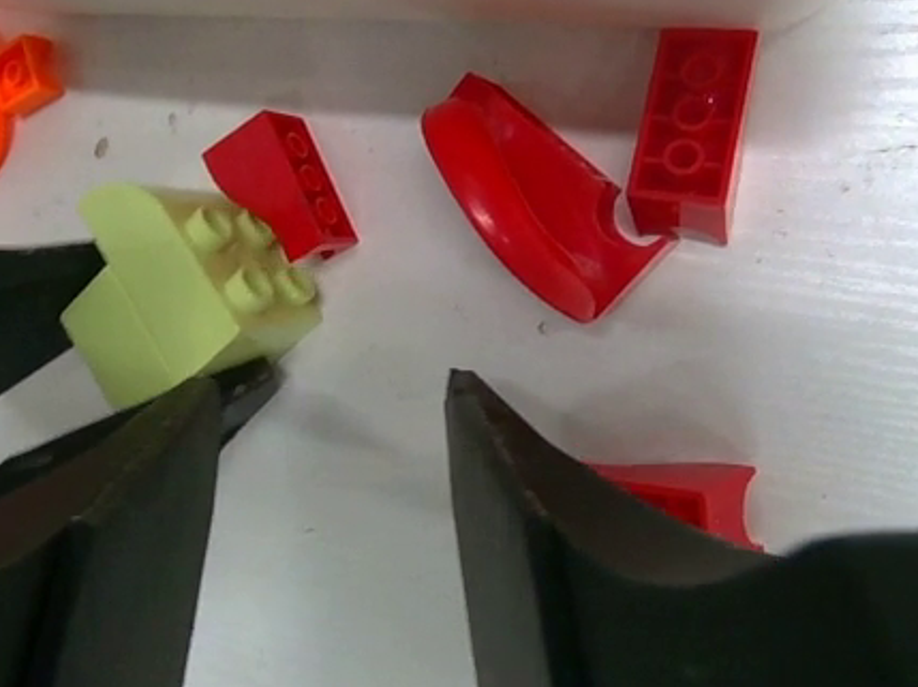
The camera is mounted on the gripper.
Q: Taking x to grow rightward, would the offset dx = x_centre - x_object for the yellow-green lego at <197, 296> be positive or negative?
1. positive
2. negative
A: 1
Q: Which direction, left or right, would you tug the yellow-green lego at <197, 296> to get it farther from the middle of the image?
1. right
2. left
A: 2
